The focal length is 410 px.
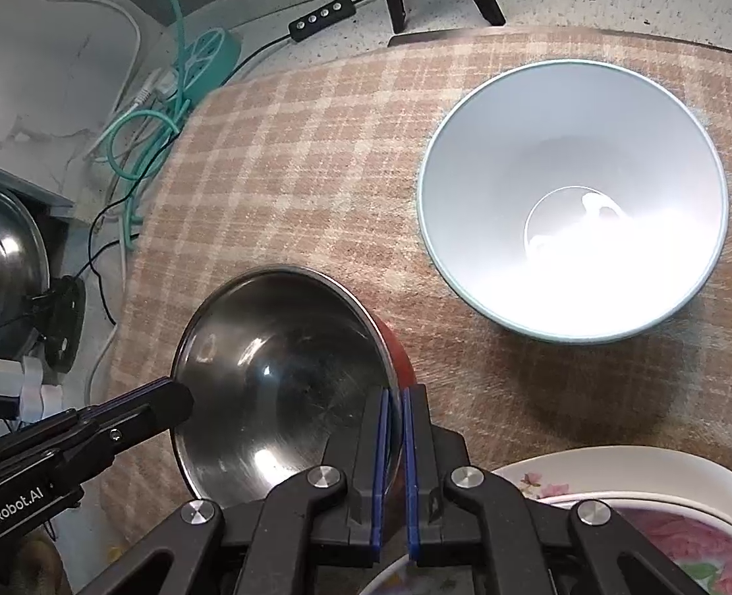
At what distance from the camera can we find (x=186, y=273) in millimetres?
284

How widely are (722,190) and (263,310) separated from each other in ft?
0.587

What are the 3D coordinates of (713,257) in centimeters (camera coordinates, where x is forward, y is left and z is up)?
(8.6, -10.1, 1.1)

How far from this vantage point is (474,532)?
65 millimetres

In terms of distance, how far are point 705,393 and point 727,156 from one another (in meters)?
0.119

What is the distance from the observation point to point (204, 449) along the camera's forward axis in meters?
0.162

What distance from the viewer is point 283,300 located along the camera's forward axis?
16.4 cm

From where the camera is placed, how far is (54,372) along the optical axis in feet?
1.418

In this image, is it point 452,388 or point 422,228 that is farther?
point 452,388

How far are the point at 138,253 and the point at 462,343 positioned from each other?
28.6 centimetres

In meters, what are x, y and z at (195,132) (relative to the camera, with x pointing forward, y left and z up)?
(0.326, 0.158, 0.149)

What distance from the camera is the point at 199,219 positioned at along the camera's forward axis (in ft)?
0.958

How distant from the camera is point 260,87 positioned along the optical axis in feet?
0.995

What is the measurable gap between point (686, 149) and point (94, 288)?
0.555m

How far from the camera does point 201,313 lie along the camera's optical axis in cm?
16.5

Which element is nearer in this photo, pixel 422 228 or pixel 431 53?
pixel 422 228

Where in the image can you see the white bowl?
(572, 209)

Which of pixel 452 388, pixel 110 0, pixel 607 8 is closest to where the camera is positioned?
pixel 452 388
